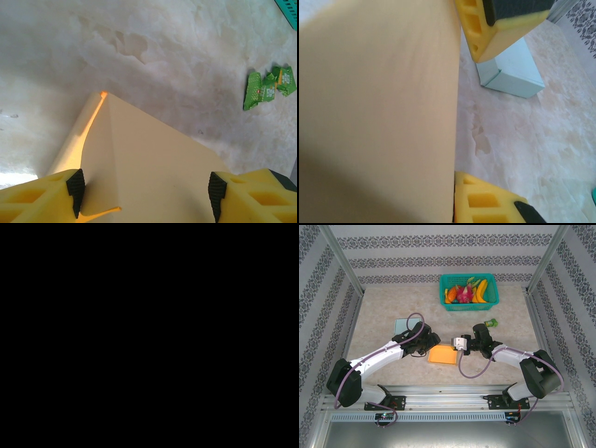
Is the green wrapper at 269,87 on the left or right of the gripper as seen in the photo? Right
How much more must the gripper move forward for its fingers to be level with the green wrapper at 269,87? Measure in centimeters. 24.3 cm
